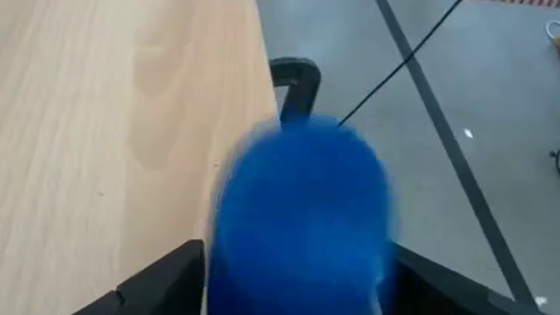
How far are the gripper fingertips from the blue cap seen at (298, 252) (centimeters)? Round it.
3 centimeters

